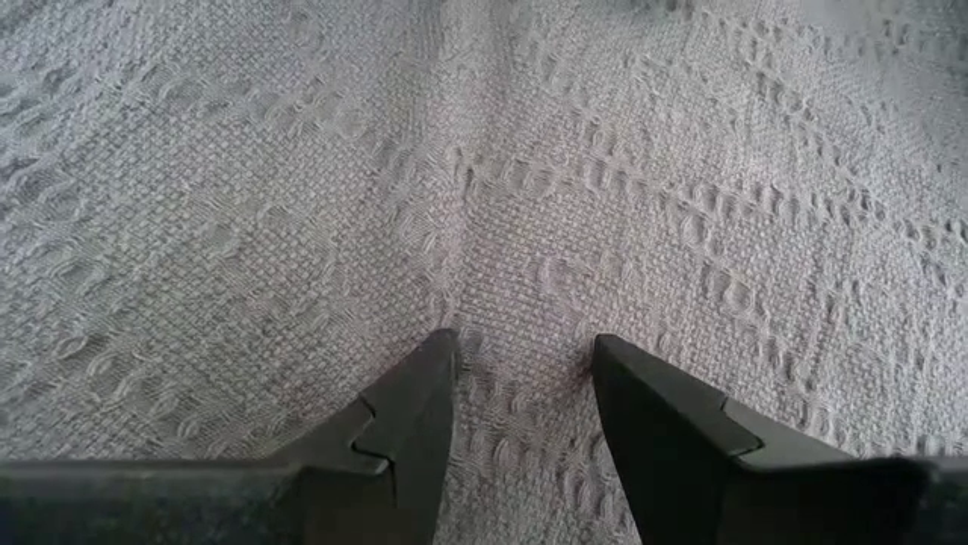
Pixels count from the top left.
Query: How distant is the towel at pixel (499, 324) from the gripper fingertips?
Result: 0.4 in
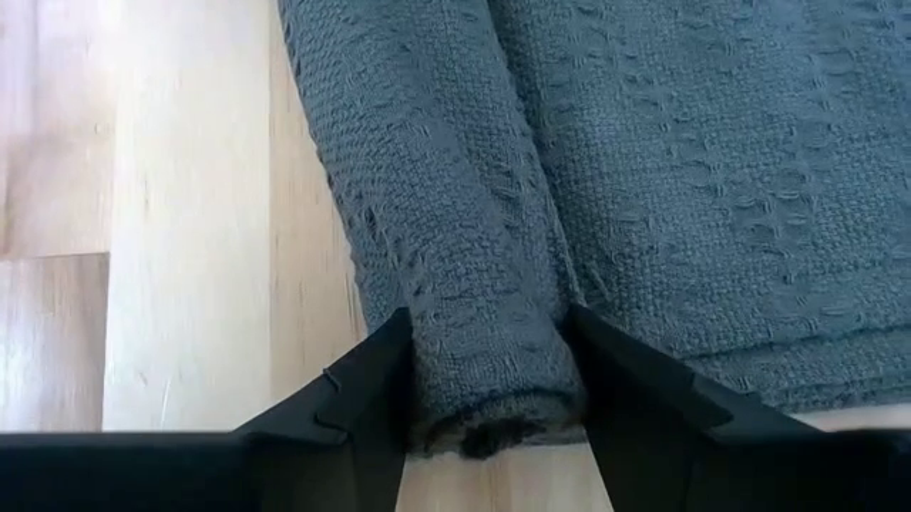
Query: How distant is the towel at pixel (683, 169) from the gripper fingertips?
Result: 2.6 in
